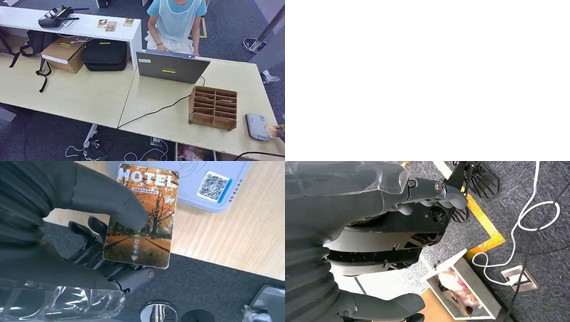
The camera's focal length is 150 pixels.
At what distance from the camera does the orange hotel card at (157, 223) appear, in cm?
12.0

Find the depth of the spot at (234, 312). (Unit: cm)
115.4

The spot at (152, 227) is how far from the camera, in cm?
12.0

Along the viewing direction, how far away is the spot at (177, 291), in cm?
105.4

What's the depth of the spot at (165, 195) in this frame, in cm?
12.4

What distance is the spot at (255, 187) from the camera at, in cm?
15.5

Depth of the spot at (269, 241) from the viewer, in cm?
17.9

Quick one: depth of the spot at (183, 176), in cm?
13.4

